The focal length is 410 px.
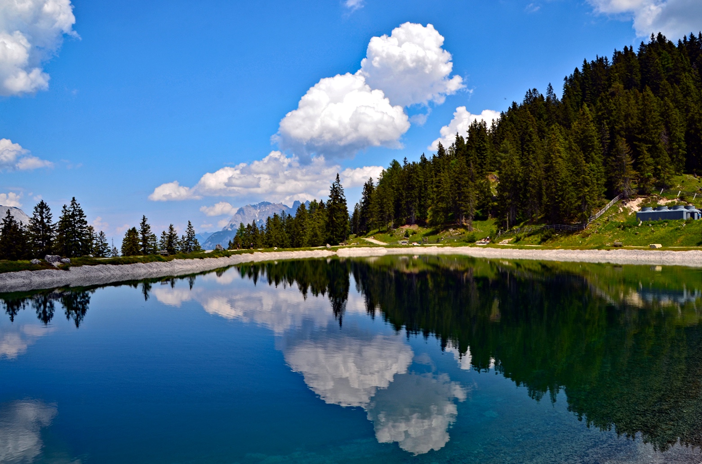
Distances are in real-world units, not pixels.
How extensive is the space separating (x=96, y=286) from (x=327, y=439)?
5626 centimetres

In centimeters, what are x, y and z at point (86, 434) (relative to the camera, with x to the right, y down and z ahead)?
(-882, 676, 1362)

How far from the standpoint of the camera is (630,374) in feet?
59.9

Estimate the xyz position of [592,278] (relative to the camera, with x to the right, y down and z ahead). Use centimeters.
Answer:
(2981, 581, 5041)

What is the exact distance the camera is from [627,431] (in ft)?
43.2

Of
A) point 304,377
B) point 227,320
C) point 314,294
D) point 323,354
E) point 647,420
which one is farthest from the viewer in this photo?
point 314,294

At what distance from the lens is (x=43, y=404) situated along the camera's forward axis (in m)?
16.3

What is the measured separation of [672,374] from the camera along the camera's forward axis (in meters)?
18.0

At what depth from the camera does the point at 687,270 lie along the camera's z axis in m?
54.8

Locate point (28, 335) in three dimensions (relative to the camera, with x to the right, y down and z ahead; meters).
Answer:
(-22.57, 7.25, 28.53)

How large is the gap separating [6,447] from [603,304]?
127 ft

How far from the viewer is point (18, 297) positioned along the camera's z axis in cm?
4656

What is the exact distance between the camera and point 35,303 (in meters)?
42.5

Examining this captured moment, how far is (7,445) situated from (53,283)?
2309 inches

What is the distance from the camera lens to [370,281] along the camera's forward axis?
55938 millimetres

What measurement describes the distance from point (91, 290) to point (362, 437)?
52102 millimetres

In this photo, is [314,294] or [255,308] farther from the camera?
[314,294]

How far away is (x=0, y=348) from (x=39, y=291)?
3259 cm

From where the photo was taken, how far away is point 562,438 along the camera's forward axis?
504 inches

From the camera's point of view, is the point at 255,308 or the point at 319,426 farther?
the point at 255,308

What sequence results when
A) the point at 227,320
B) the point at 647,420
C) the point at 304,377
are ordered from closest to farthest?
the point at 647,420 → the point at 304,377 → the point at 227,320

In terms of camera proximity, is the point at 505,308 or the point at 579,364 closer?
the point at 579,364

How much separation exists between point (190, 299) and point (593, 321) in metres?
38.3
